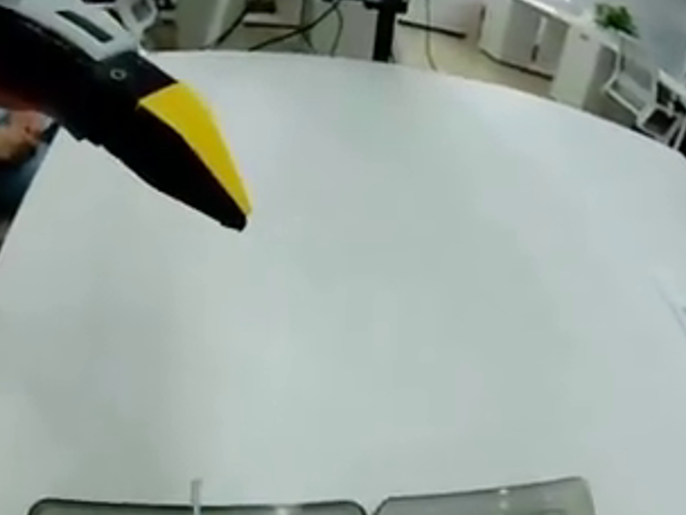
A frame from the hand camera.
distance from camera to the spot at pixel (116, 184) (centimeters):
33.1
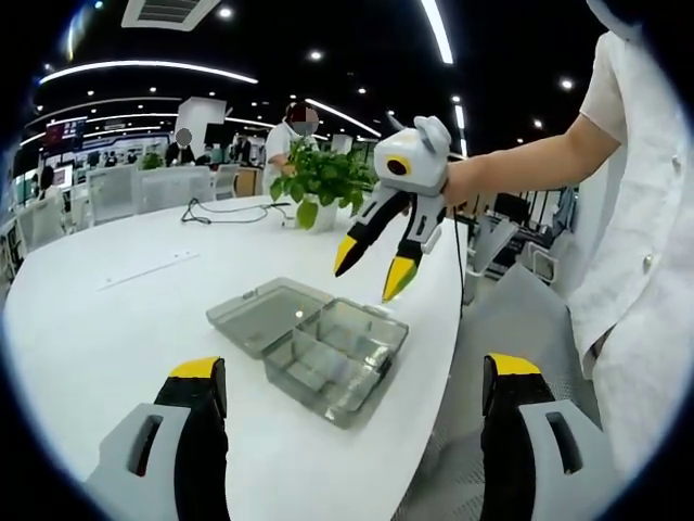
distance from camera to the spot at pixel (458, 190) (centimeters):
25.3
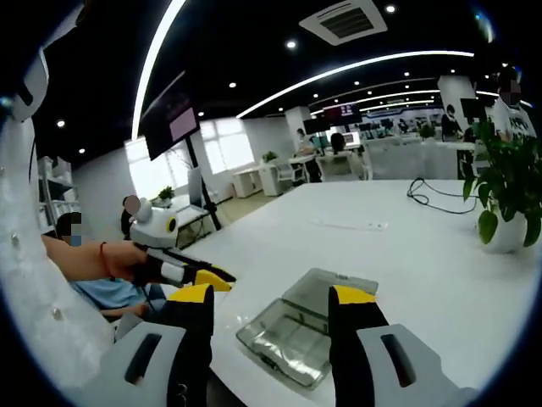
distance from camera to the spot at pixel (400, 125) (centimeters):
471.7
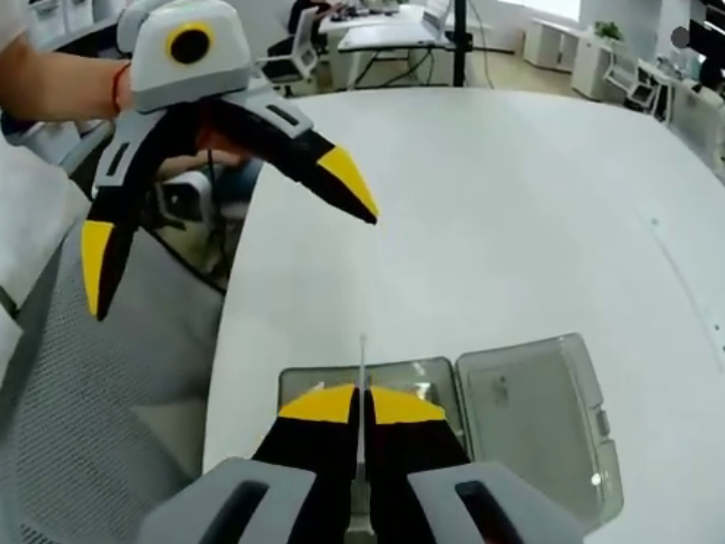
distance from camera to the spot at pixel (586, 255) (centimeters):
28.7
